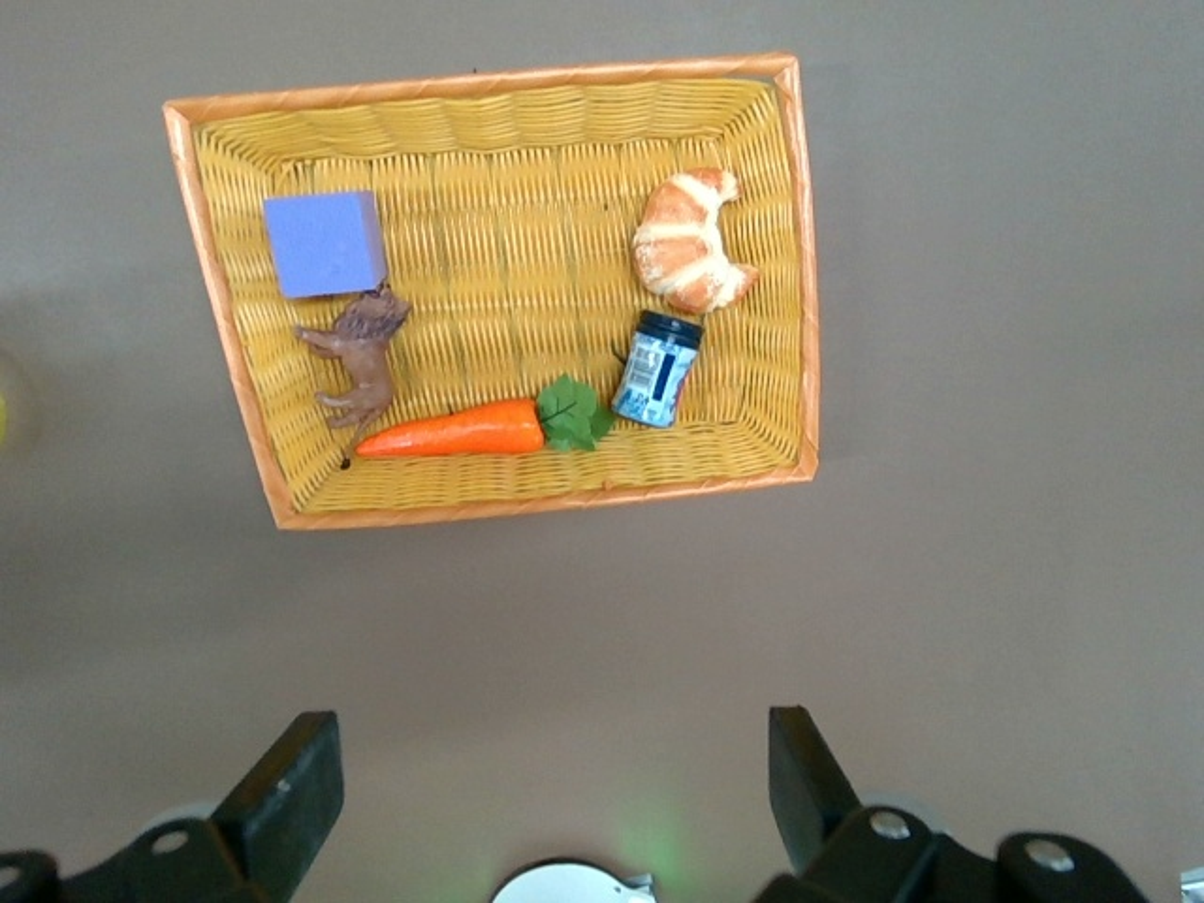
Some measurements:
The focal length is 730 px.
### Which side edge of the image does the croissant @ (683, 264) fail to be nearer to than the purple cube @ (328, 249), right or left?
Left.

### Would it be wrong to deny that the croissant is to the left of the purple cube @ (328, 249), from the camera's perspective?
No.

### Compared with the purple cube @ (328, 249), is the yellow basket @ (512, 179) the object that calls for a narrower grip from the robot hand?
No.

### Which should you avoid if you want the smaller object, the yellow basket @ (512, 179) or the purple cube @ (328, 249)?
The yellow basket.

